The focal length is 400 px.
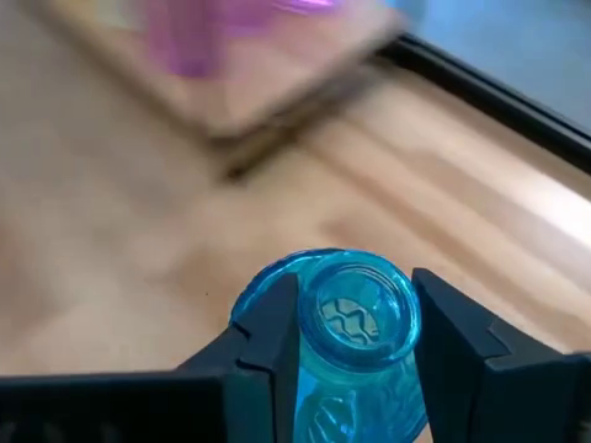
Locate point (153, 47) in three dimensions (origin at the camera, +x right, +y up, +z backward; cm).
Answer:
(-9.2, 11.3, -26.1)

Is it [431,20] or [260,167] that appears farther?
[431,20]

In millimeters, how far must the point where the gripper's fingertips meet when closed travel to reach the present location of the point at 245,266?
144

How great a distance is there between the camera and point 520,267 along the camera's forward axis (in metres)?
0.247

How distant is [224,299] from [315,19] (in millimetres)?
228

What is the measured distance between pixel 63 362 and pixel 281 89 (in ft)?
0.667

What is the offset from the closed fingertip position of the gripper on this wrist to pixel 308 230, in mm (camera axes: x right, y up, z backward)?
(-7, 12, -151)

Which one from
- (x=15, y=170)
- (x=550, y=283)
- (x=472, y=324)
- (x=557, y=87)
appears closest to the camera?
(x=472, y=324)

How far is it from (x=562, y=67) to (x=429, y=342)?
6.968 ft

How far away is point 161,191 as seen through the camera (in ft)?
0.901

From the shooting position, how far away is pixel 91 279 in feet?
0.780

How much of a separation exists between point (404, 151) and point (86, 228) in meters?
0.226

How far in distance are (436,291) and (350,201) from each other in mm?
189

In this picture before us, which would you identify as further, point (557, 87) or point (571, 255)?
point (557, 87)

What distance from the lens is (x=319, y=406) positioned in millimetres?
97

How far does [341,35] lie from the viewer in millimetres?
303

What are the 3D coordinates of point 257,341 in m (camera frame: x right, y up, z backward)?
(-0.006, -0.020, -0.068)

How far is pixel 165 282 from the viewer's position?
23.8cm

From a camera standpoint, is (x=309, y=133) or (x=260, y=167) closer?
(x=260, y=167)

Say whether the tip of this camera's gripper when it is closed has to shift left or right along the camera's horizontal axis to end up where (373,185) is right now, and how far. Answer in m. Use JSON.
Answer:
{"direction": "right", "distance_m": 0.040}

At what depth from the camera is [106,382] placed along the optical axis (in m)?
0.036

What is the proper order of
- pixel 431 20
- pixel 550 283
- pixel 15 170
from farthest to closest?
pixel 431 20
pixel 15 170
pixel 550 283

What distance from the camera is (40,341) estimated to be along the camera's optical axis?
217 mm

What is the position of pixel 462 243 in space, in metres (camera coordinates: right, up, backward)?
(0.110, -0.014, -0.256)

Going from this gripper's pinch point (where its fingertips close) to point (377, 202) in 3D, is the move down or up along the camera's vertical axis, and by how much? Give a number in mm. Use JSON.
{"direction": "up", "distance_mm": 32}

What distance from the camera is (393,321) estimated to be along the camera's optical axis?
0.090m
